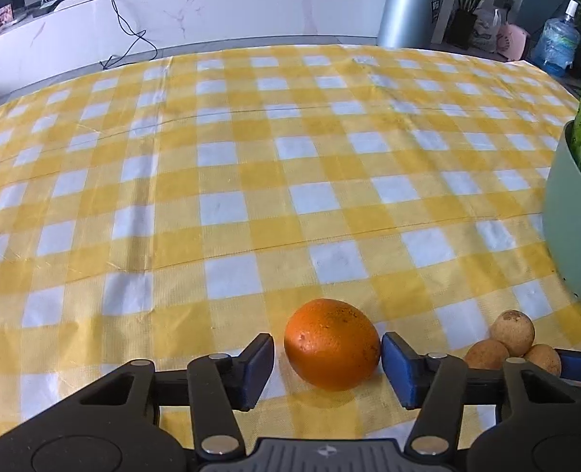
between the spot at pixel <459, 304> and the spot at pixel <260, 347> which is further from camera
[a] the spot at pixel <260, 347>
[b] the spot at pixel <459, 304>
b
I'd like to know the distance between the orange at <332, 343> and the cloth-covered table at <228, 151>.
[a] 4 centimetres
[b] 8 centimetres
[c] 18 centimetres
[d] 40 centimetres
c
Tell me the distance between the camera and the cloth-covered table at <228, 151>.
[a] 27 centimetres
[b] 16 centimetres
a
